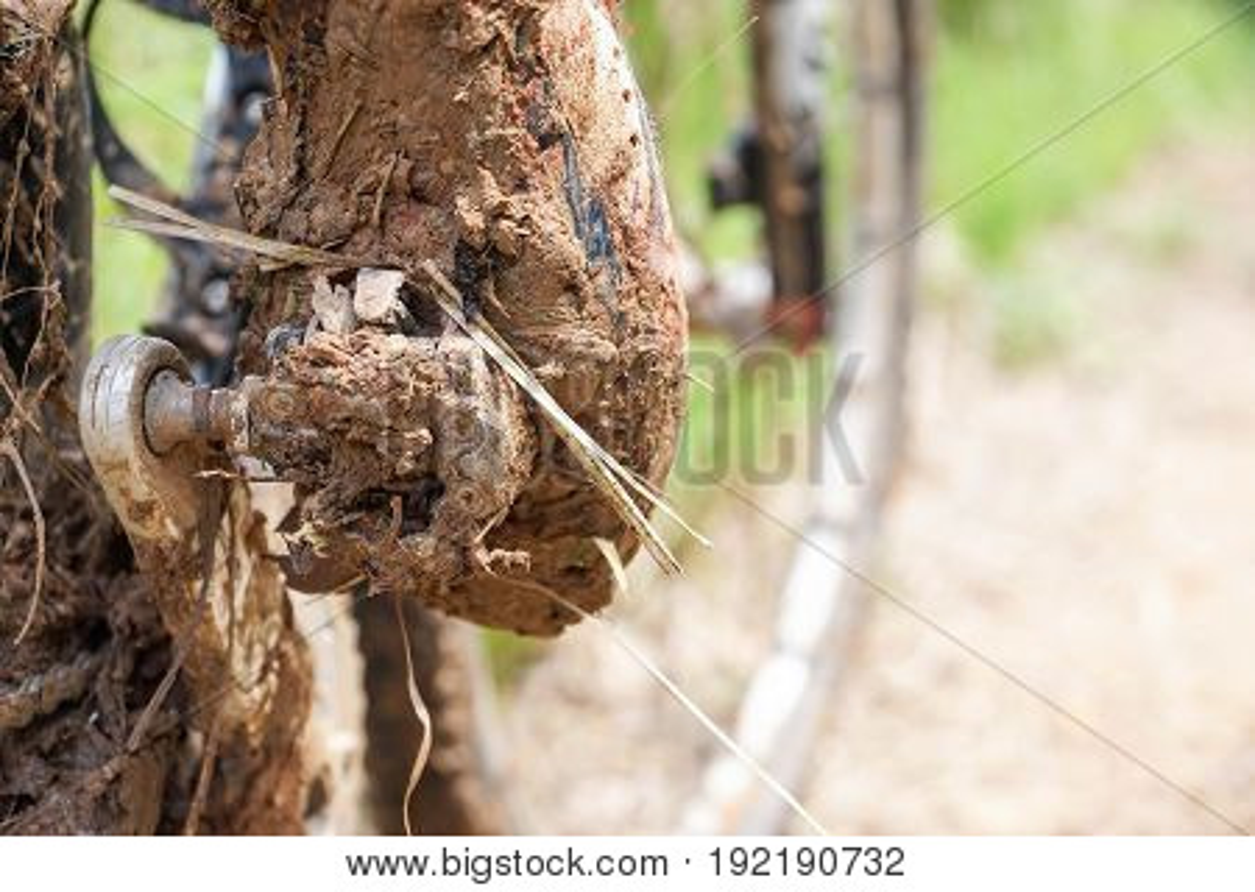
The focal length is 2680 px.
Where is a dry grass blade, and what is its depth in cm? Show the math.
Pixel: (478, 333)
Endpoints: (110, 188), (706, 544)
Apparent span = sqrt((706 - 110)^2 + (544 - 188)^2) = 694 px
Actual span ≈ 17.0 cm
Distance = focal length * actual span / apparent span = 2680 * 17.0 / 694 = 65.6 cm
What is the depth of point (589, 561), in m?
0.70
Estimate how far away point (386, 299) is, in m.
0.63
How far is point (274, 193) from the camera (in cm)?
64.7
